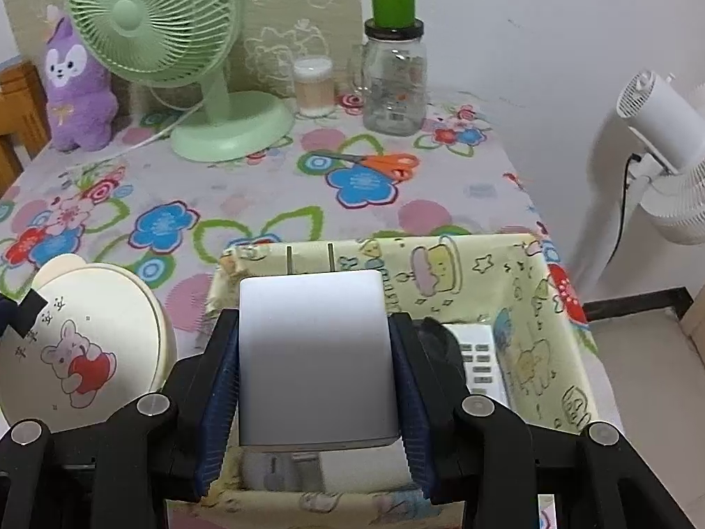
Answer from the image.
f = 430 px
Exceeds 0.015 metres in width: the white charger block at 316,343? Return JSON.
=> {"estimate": true}
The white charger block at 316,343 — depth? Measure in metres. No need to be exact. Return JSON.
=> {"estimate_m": 0.10}
